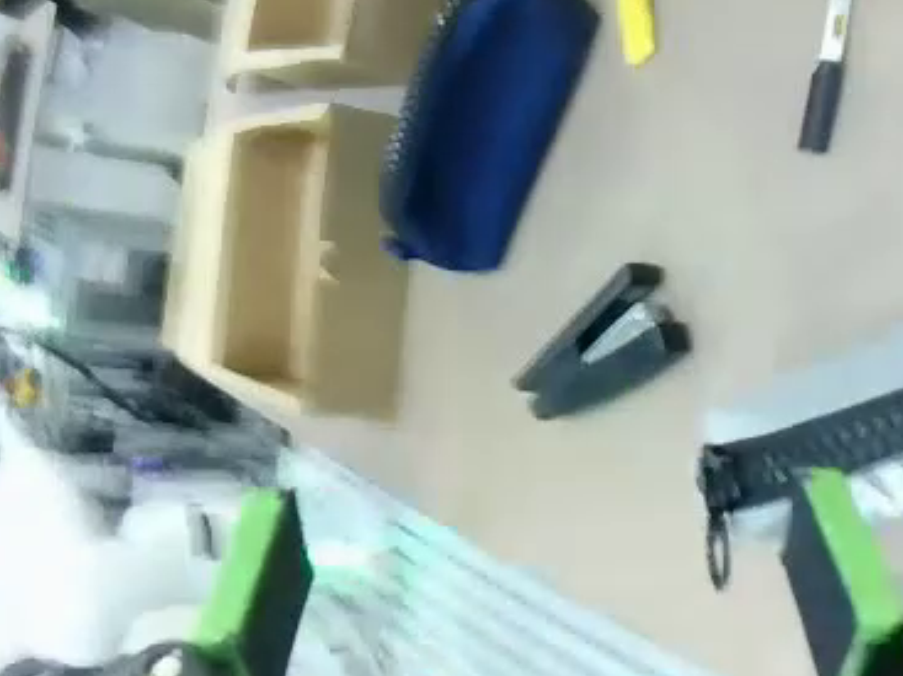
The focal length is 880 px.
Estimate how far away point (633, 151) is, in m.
0.546
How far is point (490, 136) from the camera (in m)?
0.584
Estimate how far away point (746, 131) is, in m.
0.484
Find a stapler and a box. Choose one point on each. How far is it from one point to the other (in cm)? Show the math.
Stapler: at (626, 338), depth ≈ 51.1 cm
Box: at (286, 288), depth ≈ 83.3 cm
Gap across the image ≈ 27.8 cm
Depth gap = 83.3 - 51.1 = 32.2 cm
Distance = √(gap across the image² + depth gap²) = √(27.8² + 32.2²) = 42.5 cm
